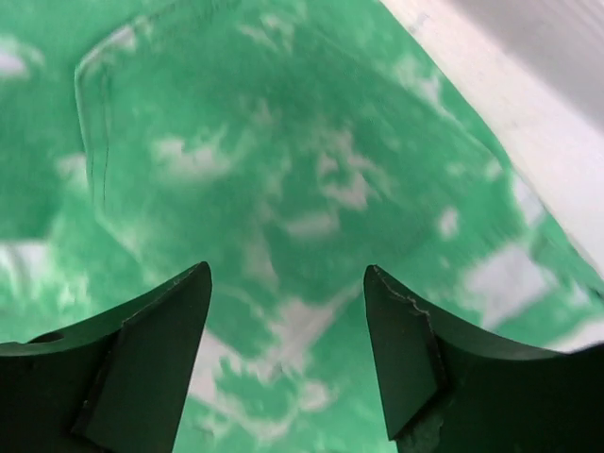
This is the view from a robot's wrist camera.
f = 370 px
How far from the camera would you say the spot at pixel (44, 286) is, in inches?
~8.2 inches
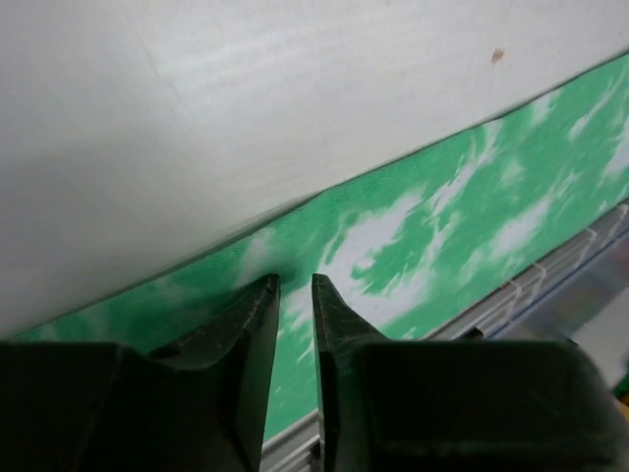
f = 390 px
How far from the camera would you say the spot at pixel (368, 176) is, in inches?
~5.9 inches
